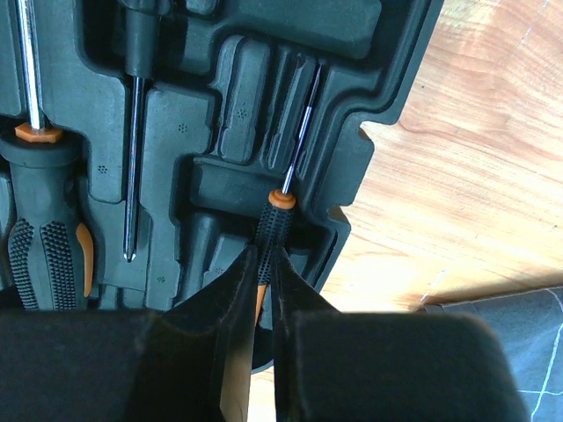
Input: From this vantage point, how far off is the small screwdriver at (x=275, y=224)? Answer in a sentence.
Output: The z-distance from the camera to the small screwdriver at (x=275, y=224) is 14.0 centimetres.
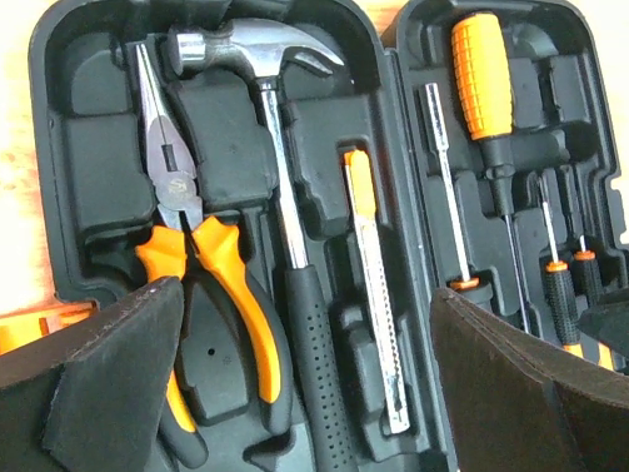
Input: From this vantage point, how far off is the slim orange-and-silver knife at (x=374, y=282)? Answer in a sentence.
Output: The z-distance from the camera to the slim orange-and-silver knife at (x=374, y=282) is 22.0 centimetres.
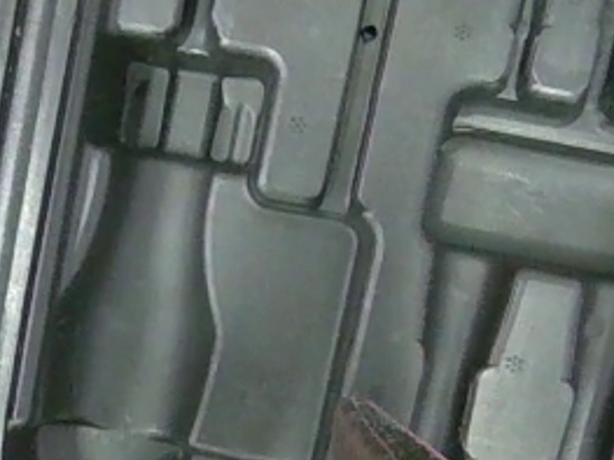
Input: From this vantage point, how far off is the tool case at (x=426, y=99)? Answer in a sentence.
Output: The z-distance from the camera to the tool case at (x=426, y=99) is 18.1 centimetres.
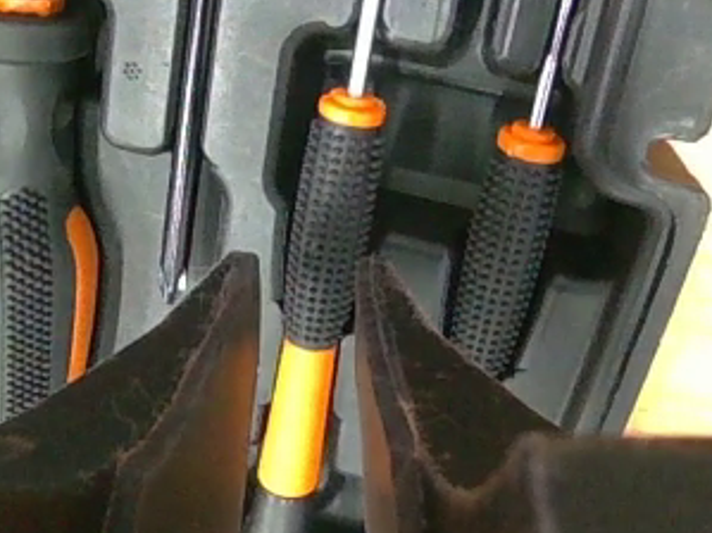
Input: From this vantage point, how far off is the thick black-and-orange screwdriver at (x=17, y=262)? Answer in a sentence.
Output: The z-distance from the camera to the thick black-and-orange screwdriver at (x=17, y=262) is 17.0 centimetres.
